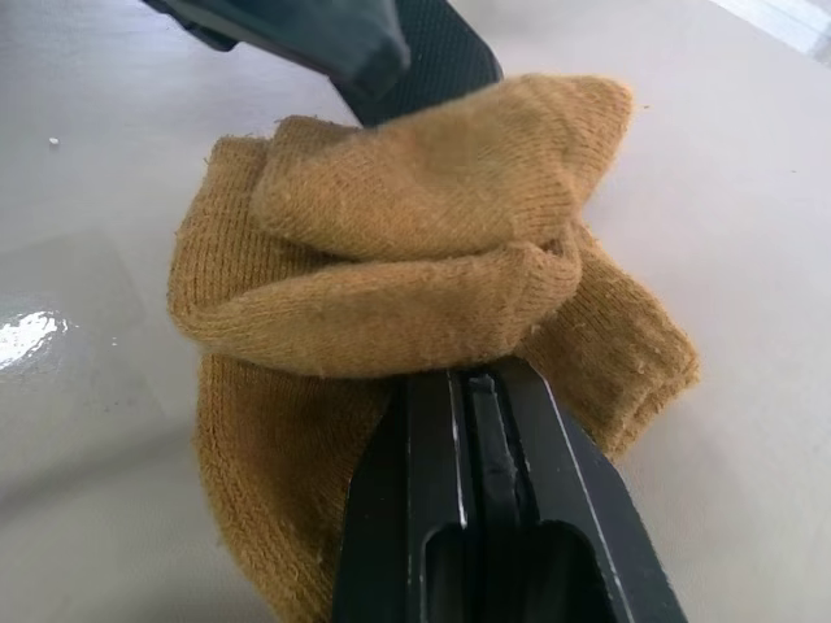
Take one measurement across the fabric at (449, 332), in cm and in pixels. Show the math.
Physical size ~ 7.9 cm
Opposite edges: (199, 397), (638, 284)
Apparent size = sqrt((638 - 199)**2 + (397 - 284)**2) = 453 px
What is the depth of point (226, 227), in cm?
8.2
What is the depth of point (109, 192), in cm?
13.2
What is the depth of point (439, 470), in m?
0.062
